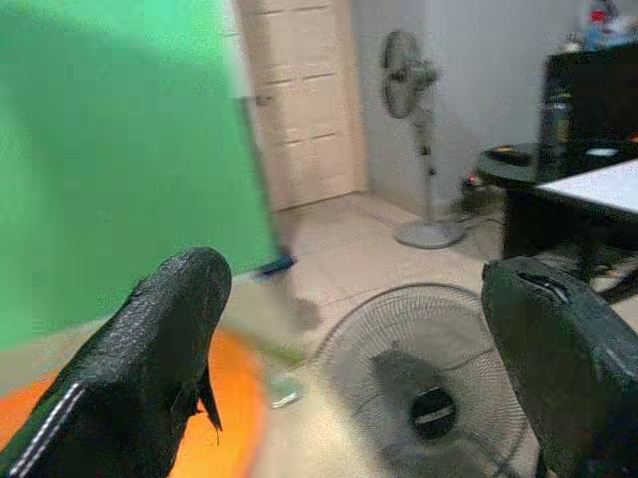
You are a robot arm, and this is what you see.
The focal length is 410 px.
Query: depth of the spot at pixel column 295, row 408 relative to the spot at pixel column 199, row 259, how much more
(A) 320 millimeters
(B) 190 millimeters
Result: (B) 190 millimeters
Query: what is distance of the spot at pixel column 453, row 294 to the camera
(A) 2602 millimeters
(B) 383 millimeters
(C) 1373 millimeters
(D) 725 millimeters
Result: (D) 725 millimeters
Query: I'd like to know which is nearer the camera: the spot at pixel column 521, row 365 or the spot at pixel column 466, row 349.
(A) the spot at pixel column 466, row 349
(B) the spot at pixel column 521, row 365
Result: (B) the spot at pixel column 521, row 365
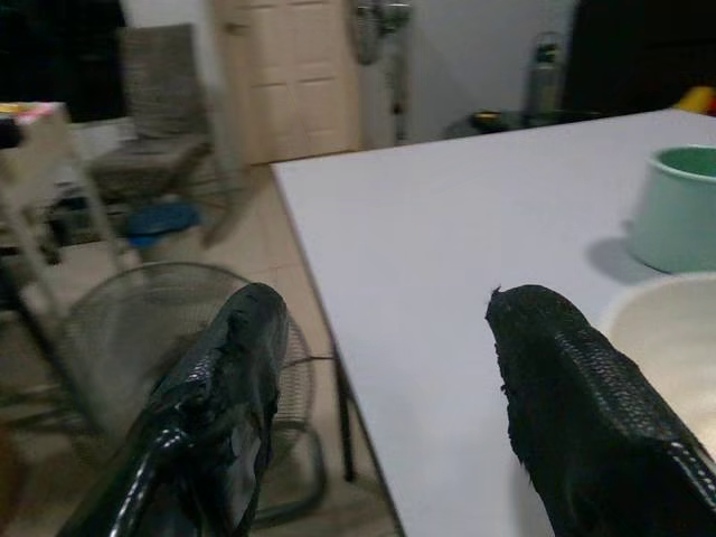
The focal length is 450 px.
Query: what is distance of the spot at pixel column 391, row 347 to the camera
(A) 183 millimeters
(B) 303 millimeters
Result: (B) 303 millimeters
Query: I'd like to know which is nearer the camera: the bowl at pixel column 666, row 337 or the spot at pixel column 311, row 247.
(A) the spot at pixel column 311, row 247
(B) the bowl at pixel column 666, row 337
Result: (B) the bowl at pixel column 666, row 337
